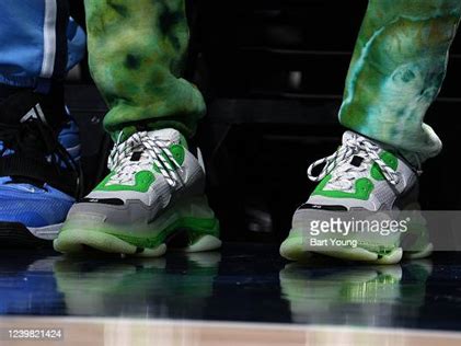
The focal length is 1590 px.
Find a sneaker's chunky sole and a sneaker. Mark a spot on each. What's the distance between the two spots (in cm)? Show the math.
Sneaker's chunky sole: pixel (146, 233), depth: about 256.9 cm
Sneaker: pixel (143, 202), depth: about 256.5 cm
Difference in the image plane: about 5.1 cm
Depth difference = 256.9 - 256.5 = 0.4 cm
Straight-line distance = sqrt(difference in the image plane^2 + depth difference^2) = sqrt(5.1^2 + 0.4^2) = 5.1 cm
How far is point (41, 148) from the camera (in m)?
2.812
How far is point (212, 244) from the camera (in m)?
2.719
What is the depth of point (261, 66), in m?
3.225
